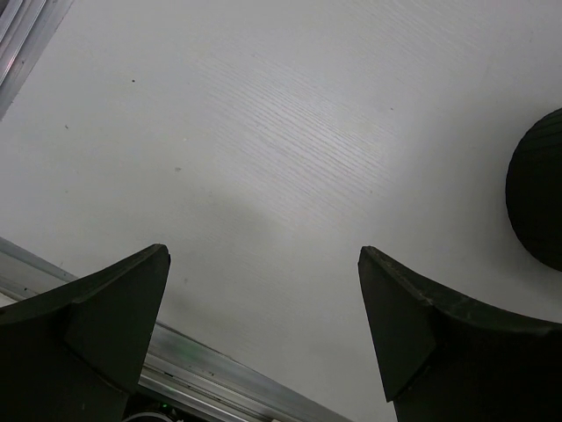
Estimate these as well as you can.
[INFO] the aluminium rail at pixel x=201, y=374 depth estimate: 33.7 centimeters
[INFO] estimated depth of the bin at pixel x=540, y=198: 31.4 centimeters
[INFO] farther from lens, the point at x=535, y=118 or the point at x=421, y=372: the point at x=535, y=118
[INFO] the point at x=249, y=80 ↔ the bin at pixel x=540, y=198 distance: 29.1 centimeters
[INFO] the point at x=249, y=80 z-depth: 32.6 centimeters
